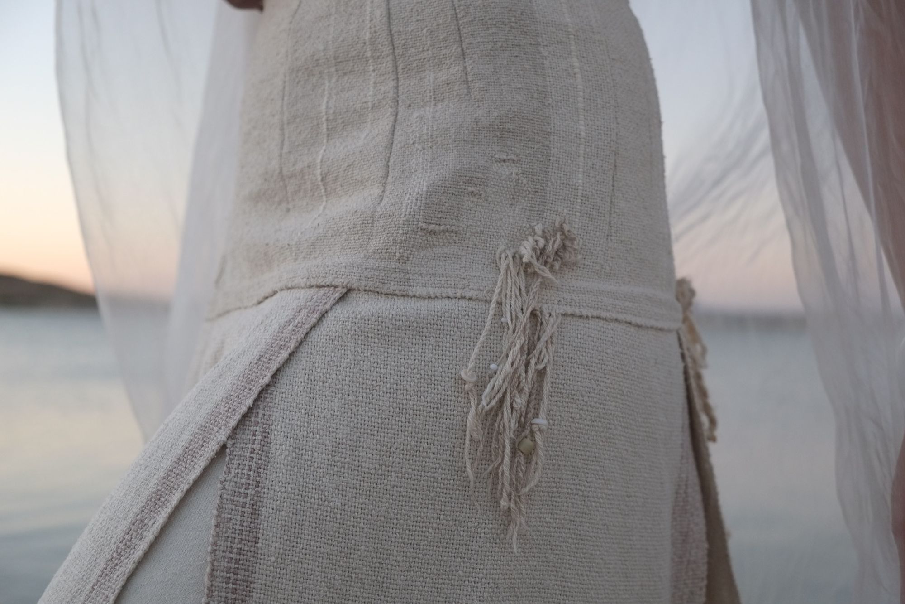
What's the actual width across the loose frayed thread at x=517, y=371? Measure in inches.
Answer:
2.3in.
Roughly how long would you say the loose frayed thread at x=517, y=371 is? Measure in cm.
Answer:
23.0cm.
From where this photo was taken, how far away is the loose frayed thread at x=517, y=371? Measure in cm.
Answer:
85.9cm.
